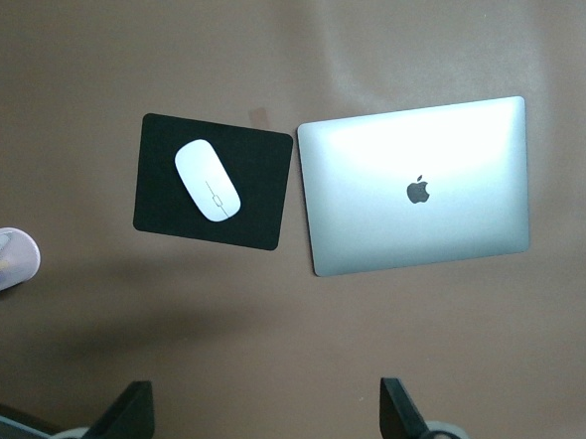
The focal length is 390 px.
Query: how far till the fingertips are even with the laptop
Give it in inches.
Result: About 14.6 in.
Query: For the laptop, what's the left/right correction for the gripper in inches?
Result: Right: 6.8 in.
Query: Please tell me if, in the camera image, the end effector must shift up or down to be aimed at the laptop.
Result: Up.
